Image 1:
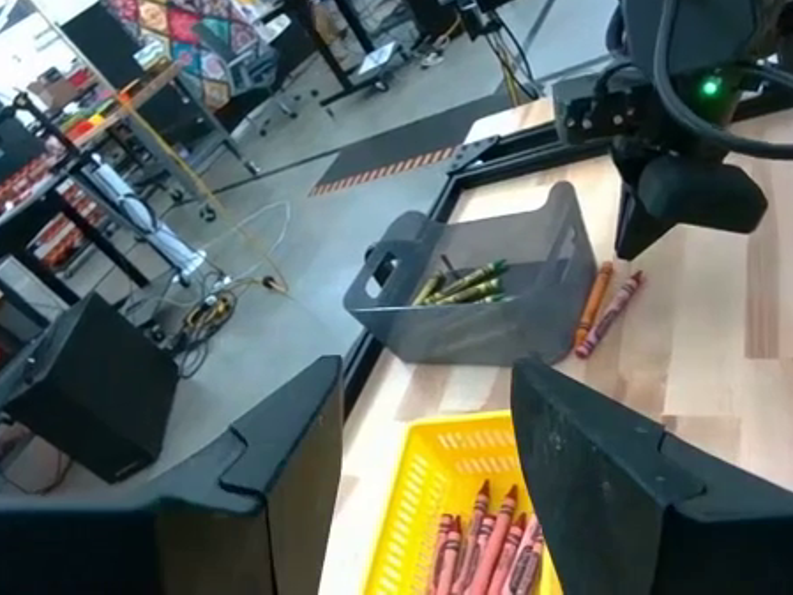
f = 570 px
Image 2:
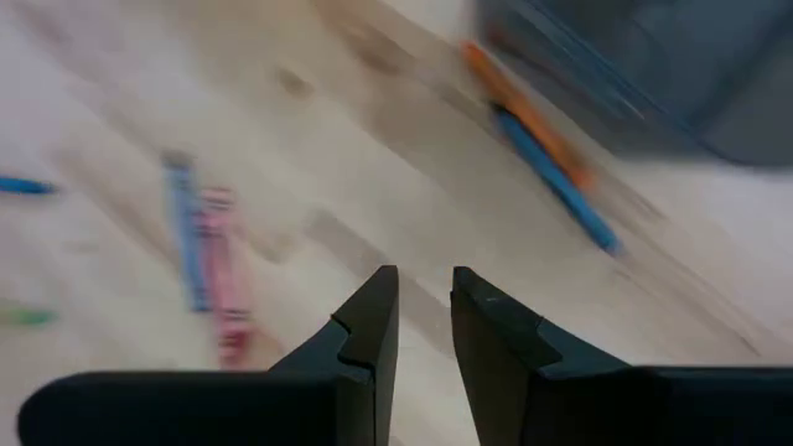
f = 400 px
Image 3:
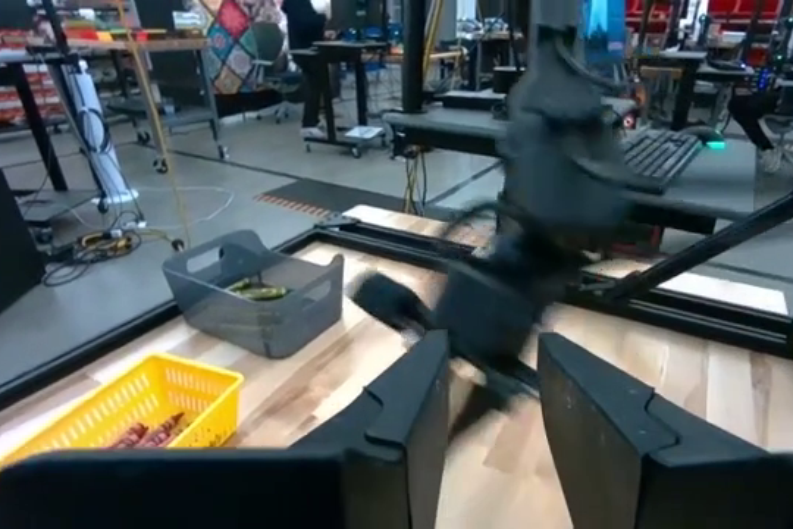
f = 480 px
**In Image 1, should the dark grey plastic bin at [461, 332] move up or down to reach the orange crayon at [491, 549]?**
Down

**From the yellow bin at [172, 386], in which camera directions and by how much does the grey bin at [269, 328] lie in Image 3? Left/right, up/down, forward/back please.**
Right by 2.8 inches / up by 2.0 inches / forward by 2.4 inches

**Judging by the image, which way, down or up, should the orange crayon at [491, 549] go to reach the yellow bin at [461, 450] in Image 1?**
Up

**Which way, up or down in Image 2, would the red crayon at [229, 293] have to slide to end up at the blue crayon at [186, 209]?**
Up

